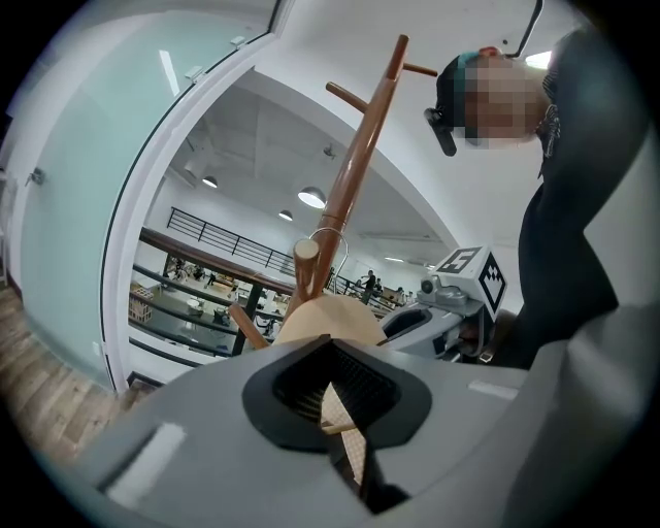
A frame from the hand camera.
### Compare the depth of pixel <456, 220> and pixel <357, 304>; which is closer to the camera? Answer in a sentence.
Pixel <357, 304> is nearer.

### Compare the depth of pixel <319, 122> and pixel <460, 242>; which is closer to the camera? Answer in a sentence.
Pixel <319, 122> is nearer.

### Compare the depth of pixel <213, 260> and pixel <451, 305>; which is closer to the camera? Answer in a sentence.
Pixel <451, 305> is nearer.

### Taking depth into account, what's the distance between pixel <456, 220> and pixel <213, 260> in cm? Answer in a sentence.
It's about 286.1 cm.

### Guess how far pixel <342, 335> is from the lens. Use cm. Tell me briefly.
About 14.2 cm from the camera.

### How far do you reckon pixel <319, 122> is from pixel <357, 304> in cm? Answer in a sentence.
That's roughly 137.7 cm.

